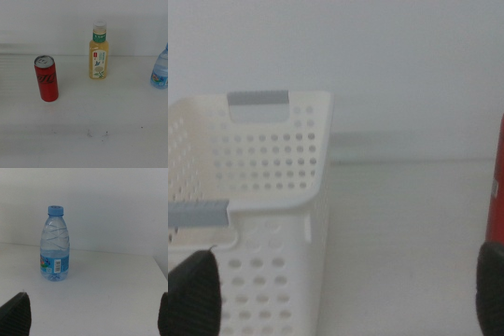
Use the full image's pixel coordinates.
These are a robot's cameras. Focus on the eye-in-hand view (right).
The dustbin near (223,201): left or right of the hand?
left

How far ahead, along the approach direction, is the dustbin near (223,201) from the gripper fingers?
roughly 0.127 meters

